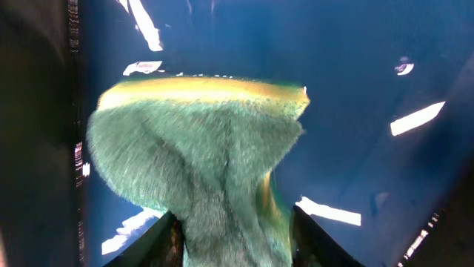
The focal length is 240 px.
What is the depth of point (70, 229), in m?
0.111
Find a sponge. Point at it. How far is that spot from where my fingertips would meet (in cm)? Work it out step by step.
Where the fingertips would meet: at (234, 219), depth ≈ 9.5 cm
Sponge: at (191, 136), depth ≈ 8.1 cm
Ahead = object depth - fingertip depth = 8.1 - 9.5 = -1.4 cm
Right of the fingertips ≈ -1.4 cm
Down from the fingertips ≈ -3.3 cm
Distance = sqrt(ahead^2 + right^2 + down^2) = sqrt((-1.4)^2 + (-1.4)^2 + (-3.3)^2) = 3.8 cm
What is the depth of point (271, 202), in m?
0.103
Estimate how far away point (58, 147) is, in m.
0.092
